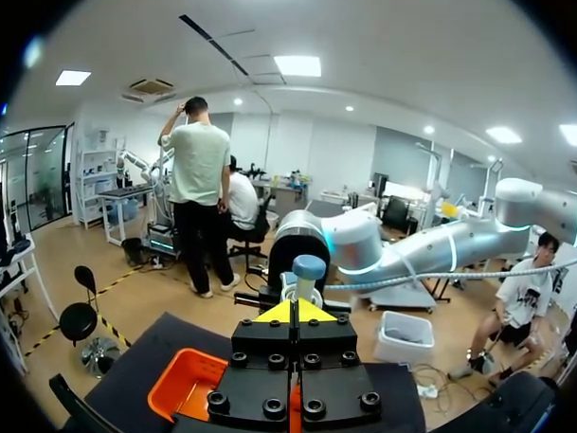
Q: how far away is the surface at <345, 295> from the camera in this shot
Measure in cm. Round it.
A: 186 centimeters.
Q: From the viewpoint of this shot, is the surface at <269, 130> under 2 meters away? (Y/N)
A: N.
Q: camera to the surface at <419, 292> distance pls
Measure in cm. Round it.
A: 177 centimeters.
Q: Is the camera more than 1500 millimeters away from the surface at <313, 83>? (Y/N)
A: Y.
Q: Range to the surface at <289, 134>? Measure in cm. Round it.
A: 456 centimeters.
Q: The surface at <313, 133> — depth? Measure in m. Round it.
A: 4.58 meters.
